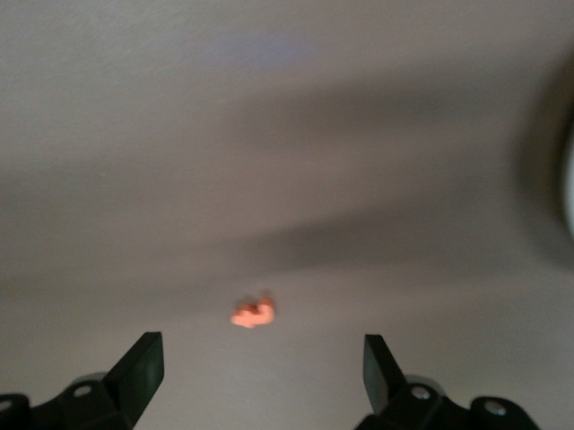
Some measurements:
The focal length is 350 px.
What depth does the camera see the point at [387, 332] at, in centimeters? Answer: Roughly 27.4 cm.
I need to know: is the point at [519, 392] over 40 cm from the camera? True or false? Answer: False.
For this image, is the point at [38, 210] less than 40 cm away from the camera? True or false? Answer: True.
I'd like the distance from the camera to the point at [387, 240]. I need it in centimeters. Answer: Roughly 23.9 cm.
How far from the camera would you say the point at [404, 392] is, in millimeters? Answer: Roughly 105 mm.
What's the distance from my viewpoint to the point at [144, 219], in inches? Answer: Roughly 9.2 in.
